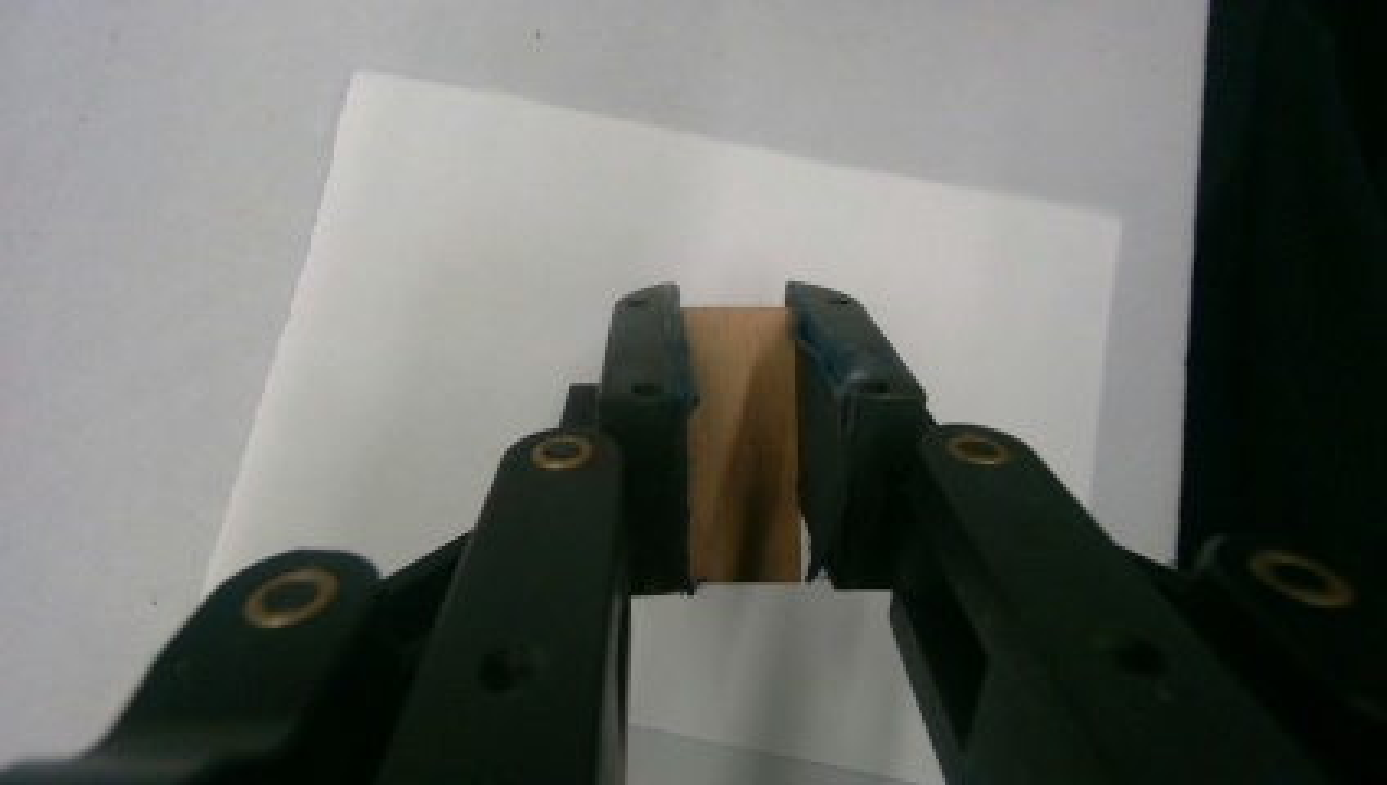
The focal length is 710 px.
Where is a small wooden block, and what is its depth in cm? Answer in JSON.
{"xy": [744, 443], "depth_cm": 10.0}
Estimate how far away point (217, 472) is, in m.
0.125
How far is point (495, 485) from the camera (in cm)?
7.1
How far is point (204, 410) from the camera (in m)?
0.127
